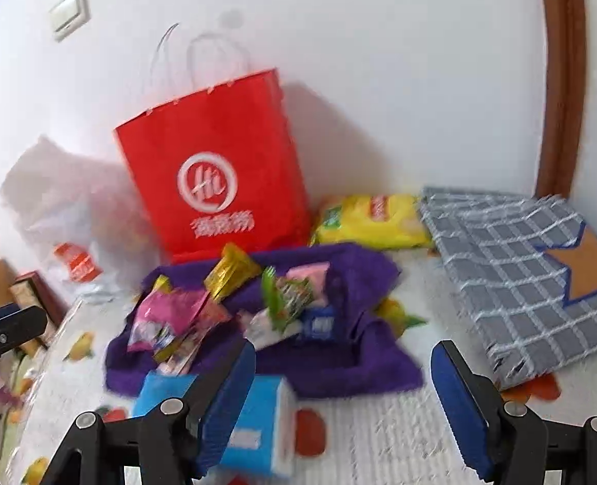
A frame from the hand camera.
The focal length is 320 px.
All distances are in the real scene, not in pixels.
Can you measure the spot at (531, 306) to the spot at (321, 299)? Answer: approx 10.0 in
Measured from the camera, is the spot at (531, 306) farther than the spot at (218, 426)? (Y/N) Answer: Y
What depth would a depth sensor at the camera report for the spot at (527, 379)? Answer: Maybe 8.6 in.
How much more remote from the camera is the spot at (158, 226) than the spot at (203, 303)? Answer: The spot at (158, 226) is 3.9 in farther back.
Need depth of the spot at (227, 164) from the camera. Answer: 15.2 in from the camera.
